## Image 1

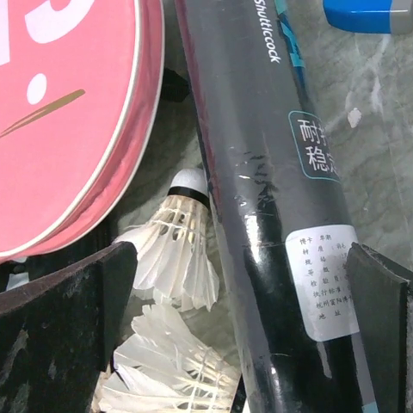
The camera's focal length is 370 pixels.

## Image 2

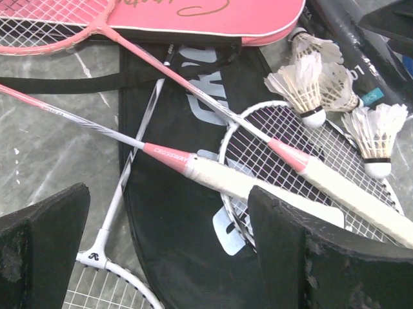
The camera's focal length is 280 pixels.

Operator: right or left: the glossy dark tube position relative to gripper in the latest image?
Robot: right
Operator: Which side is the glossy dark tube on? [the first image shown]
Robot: right
